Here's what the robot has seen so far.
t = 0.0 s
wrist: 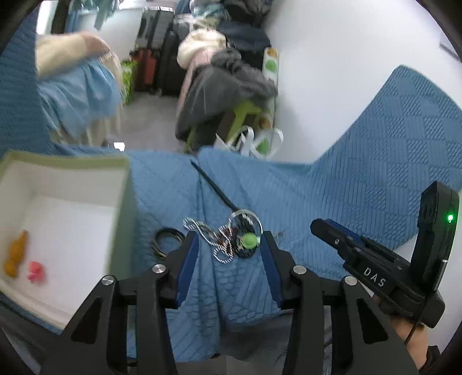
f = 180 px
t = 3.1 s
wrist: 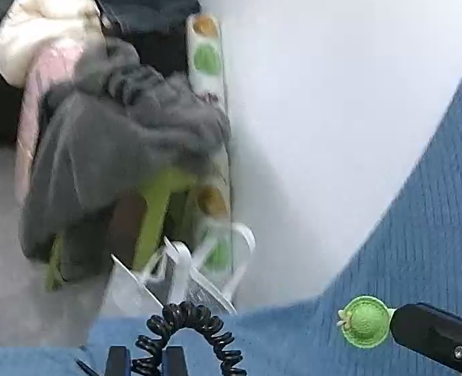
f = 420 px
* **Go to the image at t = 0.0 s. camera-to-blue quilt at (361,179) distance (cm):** 36.8
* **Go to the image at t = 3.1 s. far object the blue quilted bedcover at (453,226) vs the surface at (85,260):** surface at (85,260)
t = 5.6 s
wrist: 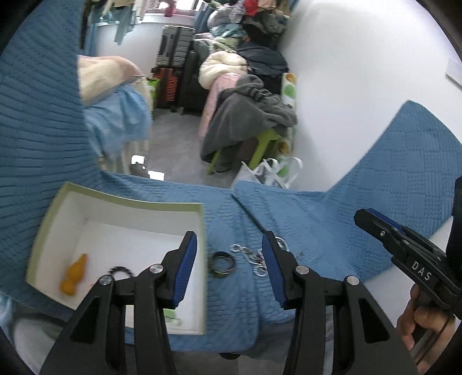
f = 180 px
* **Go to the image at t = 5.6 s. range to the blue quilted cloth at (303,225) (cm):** 45.3
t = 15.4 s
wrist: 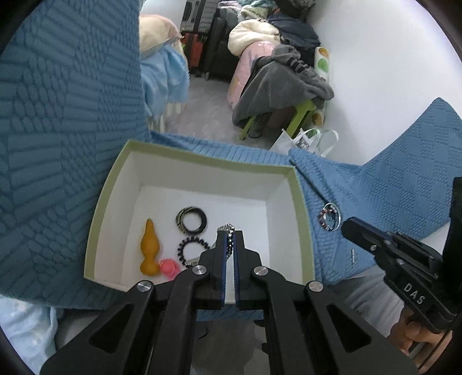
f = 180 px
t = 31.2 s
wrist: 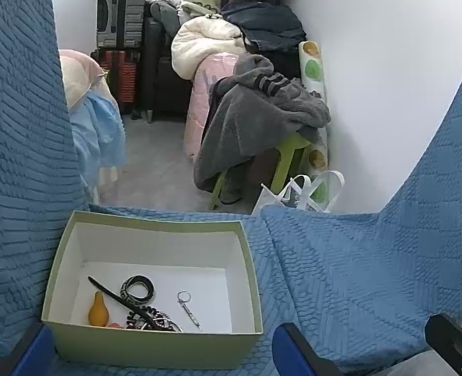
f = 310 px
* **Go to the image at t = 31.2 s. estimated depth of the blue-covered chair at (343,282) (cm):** 56.5
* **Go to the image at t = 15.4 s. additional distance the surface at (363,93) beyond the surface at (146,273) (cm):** 37.1
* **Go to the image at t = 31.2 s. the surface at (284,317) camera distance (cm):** 44.9
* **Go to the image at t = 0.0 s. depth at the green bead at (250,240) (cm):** 26.7
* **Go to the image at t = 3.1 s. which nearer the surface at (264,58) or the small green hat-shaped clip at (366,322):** small green hat-shaped clip at (366,322)
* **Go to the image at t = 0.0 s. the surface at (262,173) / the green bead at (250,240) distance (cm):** 20.2
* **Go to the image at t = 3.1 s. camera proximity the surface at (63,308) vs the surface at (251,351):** surface at (251,351)
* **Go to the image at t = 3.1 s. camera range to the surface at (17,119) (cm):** 141.1
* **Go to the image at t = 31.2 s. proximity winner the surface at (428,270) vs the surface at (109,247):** surface at (109,247)
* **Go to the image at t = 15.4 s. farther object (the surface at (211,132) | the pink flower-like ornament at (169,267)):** surface at (211,132)
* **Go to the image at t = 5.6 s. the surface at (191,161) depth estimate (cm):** 112.8
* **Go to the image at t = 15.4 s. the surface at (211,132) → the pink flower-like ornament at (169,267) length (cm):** 92.9
